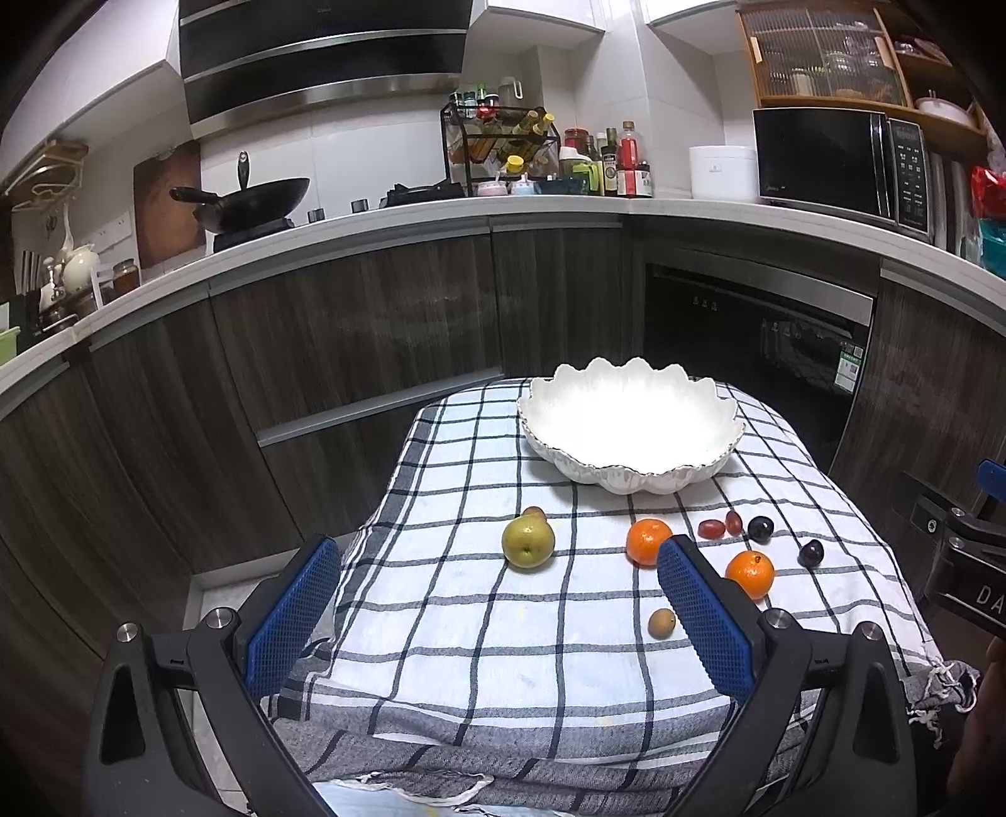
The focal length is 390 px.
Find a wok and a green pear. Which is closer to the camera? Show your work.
Wok: at (251, 204), depth: about 63.8 cm
Green pear: at (528, 542), depth: about 32.2 cm
Comparison: 32.2 < 63.8
Closer to the camera: green pear
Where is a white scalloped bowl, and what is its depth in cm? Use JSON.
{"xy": [629, 433], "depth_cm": 51.0}
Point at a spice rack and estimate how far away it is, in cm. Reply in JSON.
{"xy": [500, 138], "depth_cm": 94.8}
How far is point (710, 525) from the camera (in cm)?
33.4
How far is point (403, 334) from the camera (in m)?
0.77
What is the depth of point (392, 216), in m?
0.63
